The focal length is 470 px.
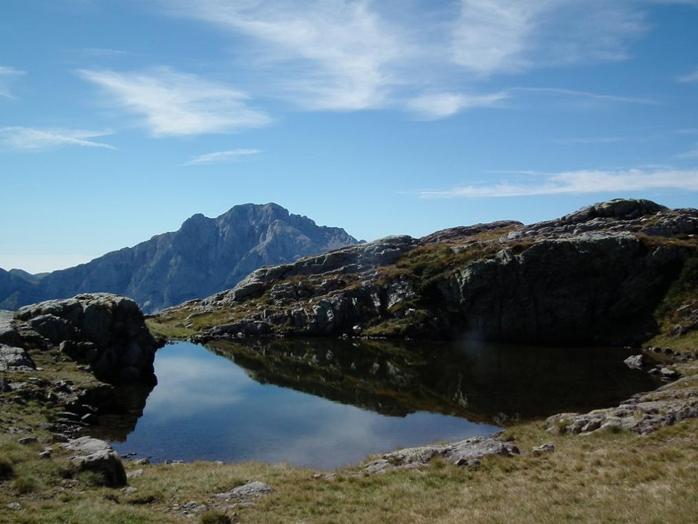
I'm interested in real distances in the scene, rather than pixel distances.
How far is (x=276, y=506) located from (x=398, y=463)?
9.94 m

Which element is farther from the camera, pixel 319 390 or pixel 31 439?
pixel 319 390

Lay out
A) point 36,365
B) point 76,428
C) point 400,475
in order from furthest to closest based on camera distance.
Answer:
point 36,365 > point 76,428 > point 400,475

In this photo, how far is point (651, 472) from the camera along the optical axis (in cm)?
2072

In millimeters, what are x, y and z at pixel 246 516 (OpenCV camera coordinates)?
(-4319, 10731, 19812)

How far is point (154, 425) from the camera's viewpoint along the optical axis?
147 ft

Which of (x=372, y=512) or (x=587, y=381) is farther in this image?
(x=587, y=381)

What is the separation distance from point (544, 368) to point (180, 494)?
60.4m

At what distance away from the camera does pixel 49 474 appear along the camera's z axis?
2230 cm

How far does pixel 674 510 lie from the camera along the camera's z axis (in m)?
15.2

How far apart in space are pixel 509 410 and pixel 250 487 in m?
32.5

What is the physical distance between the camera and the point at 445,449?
29.9 meters

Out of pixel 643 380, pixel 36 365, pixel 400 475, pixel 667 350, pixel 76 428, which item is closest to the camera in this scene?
pixel 400 475

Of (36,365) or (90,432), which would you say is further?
(36,365)

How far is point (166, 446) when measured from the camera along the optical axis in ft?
129

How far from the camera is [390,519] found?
18.5m

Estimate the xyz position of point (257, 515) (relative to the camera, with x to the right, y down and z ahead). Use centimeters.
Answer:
(-388, 1078, 1995)

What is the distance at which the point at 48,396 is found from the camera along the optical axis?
1638 inches

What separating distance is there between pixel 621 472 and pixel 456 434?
2103 centimetres

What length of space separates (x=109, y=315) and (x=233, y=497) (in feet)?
166

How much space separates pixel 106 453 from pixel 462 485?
18517 millimetres

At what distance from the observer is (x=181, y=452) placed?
38.1 meters

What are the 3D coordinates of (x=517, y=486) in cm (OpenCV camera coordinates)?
(778, 1033, 2159)
